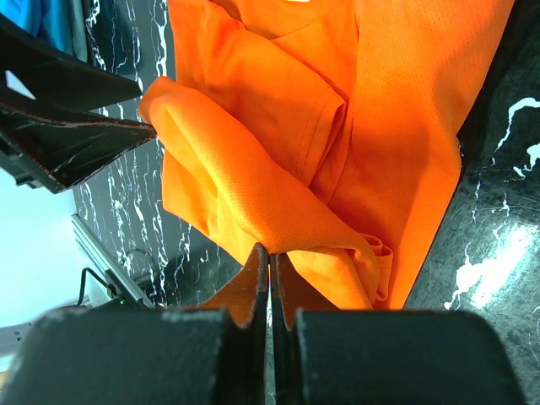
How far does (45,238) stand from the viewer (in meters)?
0.783

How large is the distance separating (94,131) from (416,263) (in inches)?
9.14

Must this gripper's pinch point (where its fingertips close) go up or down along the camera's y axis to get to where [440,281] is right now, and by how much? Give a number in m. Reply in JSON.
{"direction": "down", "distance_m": 0.025}

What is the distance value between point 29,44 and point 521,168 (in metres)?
0.307

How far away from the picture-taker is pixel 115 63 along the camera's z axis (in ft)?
1.331

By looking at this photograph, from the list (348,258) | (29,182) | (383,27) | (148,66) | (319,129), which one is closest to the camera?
(383,27)

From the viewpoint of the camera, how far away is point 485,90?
152 millimetres

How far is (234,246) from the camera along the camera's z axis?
27.3 centimetres

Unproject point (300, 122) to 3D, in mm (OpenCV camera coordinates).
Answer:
(17, -52, 208)

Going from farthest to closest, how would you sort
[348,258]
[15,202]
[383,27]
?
[15,202] → [348,258] → [383,27]

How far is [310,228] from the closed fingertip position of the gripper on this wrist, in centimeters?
2.2

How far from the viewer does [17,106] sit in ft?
0.617

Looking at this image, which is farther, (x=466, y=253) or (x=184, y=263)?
(x=184, y=263)

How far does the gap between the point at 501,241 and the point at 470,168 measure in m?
0.040

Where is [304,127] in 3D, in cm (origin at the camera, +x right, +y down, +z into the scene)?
(1.9, -4.9, 20.6)

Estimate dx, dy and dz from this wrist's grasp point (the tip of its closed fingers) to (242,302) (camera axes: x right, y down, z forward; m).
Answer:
(-0.006, 0.005, -0.067)

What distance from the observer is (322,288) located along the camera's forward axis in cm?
18.5

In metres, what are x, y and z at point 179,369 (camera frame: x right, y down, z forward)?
(-0.009, 0.015, 0.030)

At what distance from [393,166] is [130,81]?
0.228 meters

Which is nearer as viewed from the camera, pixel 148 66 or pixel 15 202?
pixel 148 66

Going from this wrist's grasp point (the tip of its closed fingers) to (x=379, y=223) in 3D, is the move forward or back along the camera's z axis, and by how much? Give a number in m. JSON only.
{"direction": "forward", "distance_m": 0.044}

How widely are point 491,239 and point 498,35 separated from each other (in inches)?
3.75

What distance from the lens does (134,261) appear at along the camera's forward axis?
0.573 m

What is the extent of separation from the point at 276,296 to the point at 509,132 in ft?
0.449

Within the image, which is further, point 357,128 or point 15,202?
point 15,202

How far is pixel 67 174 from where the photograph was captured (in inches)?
9.68

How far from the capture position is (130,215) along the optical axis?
52.1 centimetres
